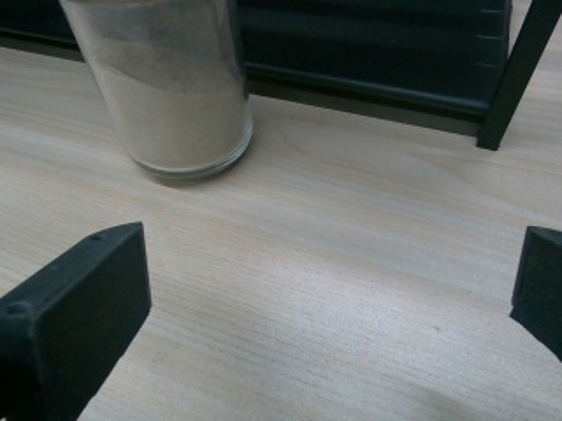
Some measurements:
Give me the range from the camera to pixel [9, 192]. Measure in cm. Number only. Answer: 25.6
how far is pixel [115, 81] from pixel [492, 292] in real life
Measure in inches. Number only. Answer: 8.7
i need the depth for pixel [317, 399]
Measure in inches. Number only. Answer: 6.1
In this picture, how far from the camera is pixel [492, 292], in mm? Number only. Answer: 186
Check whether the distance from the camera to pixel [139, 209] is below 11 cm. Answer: no
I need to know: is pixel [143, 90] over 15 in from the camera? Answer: no
